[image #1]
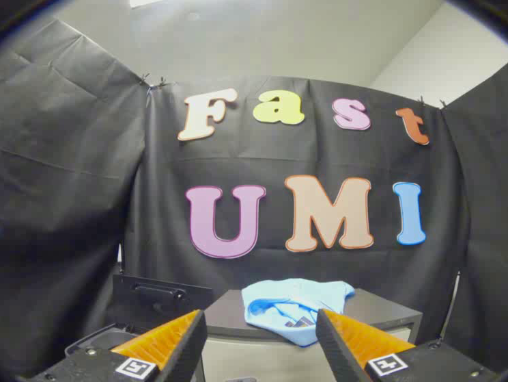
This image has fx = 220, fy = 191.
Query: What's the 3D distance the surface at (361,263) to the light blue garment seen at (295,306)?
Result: My estimate is 49.5 centimetres.
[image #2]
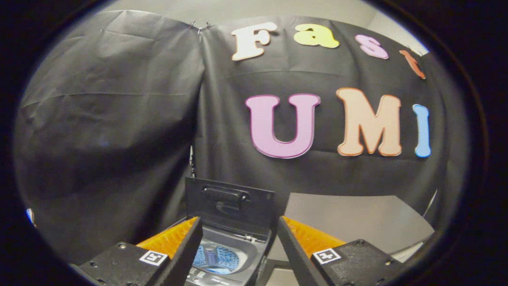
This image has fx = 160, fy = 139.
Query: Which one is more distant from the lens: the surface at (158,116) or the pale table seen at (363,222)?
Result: It's the surface at (158,116).
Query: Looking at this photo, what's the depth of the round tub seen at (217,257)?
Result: Its depth is about 37.3 centimetres.
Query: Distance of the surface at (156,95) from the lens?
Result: 49.7 centimetres.
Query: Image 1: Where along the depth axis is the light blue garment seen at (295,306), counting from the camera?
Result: Roughly 28.9 centimetres.
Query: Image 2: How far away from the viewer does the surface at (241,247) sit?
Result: Close to 41.7 centimetres.
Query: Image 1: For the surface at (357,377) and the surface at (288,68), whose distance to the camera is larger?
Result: The surface at (288,68) lies farther out.
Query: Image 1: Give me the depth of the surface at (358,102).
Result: The depth is 89.3 centimetres.
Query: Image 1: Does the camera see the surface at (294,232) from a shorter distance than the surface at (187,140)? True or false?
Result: True
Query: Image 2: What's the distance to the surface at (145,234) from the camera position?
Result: Maybe 40.6 centimetres.
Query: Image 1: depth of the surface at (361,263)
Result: Maybe 66.8 centimetres.
